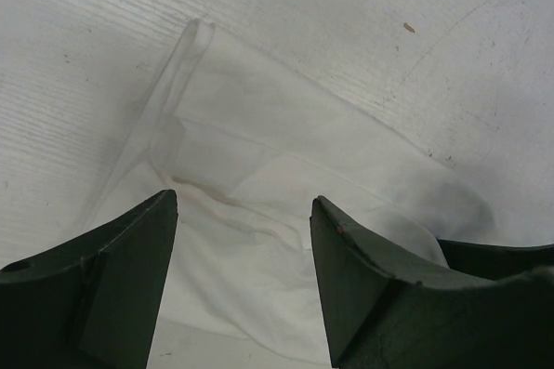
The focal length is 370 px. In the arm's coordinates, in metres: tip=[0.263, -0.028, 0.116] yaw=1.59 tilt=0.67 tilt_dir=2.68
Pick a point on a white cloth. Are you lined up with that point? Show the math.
White cloth: pixel (249, 140)
Where the gripper would land if it went straight down: (194, 140)
Error right in the picture ≈ 0.039 m
Error up in the picture ≈ -0.003 m
Picture right, in the arm's axes = (cos(yaw), sin(yaw)) = (cos(1.59), sin(1.59)) = (-0.019, 1.000)
Picture up, in the arm's axes = (-sin(yaw), cos(yaw)) = (-1.000, -0.019)
Move = error right × picture right + error up × picture up = 0.039 × (-0.019, 1.000) + (-0.003) × (-1.000, -0.019) = (0.002, 0.039) m
New position = tip + move = (0.263, -0.028) + (0.002, 0.039) = (0.265, 0.011) m
Distance to move = √(0.002² + 0.039²) = 0.039 m
Lined up (within 0.02 m)? 0.039 ≥ 0.02, so no
